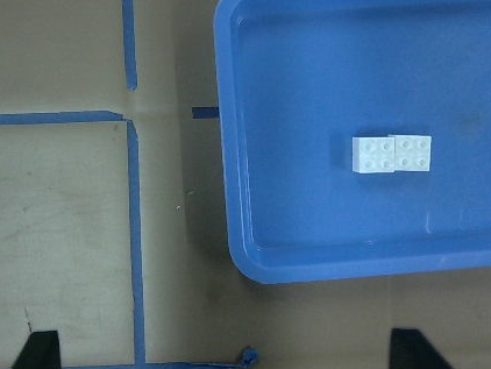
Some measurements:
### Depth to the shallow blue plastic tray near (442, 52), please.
50.3 centimeters

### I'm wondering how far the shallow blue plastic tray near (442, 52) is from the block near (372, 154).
11.9 centimeters

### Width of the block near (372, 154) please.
3.6 centimeters

